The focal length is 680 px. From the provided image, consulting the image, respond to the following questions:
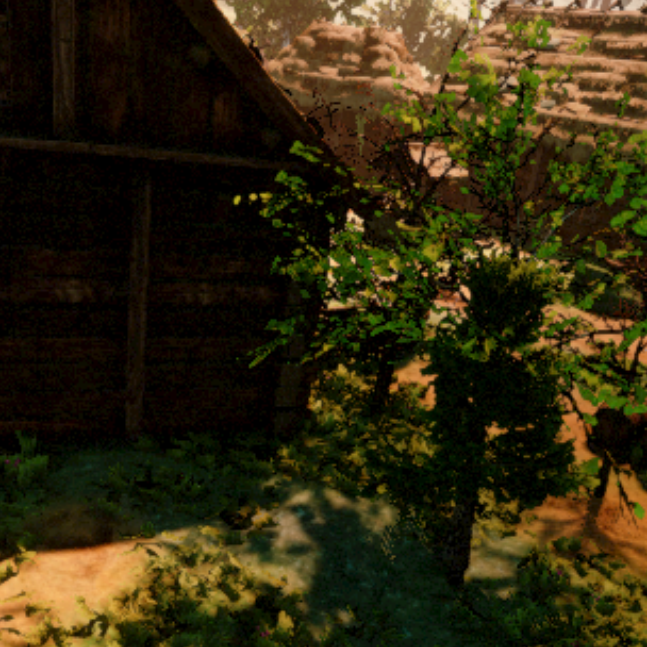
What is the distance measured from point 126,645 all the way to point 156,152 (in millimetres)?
4950

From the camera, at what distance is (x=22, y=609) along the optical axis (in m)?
5.80

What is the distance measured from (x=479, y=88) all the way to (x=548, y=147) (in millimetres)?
18662

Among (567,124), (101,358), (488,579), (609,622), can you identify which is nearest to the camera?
(609,622)

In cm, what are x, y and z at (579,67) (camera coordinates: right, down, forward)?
(901, -900, 2420)

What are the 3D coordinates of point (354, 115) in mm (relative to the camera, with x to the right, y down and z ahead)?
(1259, -8493, 28121)

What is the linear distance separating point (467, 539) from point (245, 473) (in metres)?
2.83

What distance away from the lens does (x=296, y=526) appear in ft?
25.2

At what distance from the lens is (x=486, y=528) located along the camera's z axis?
850 cm

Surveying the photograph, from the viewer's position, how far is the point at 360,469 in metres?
8.92

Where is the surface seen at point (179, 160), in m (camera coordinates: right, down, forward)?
(-1.60, -1.81, 7.60)

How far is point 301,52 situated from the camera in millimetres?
28749

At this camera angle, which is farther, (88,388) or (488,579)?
(88,388)

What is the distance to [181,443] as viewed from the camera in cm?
877

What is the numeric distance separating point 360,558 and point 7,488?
3.93 m

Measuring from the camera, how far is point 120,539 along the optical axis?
7035mm

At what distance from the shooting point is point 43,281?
7.77 metres

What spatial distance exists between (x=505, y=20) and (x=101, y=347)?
25.4 m

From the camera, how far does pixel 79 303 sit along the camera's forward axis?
800 centimetres

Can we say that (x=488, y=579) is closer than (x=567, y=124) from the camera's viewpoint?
Yes

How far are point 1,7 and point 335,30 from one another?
23.8m

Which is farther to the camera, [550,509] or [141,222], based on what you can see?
[550,509]

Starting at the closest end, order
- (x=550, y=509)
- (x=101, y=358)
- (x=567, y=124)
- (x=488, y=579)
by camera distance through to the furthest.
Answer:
(x=488, y=579) → (x=101, y=358) → (x=550, y=509) → (x=567, y=124)
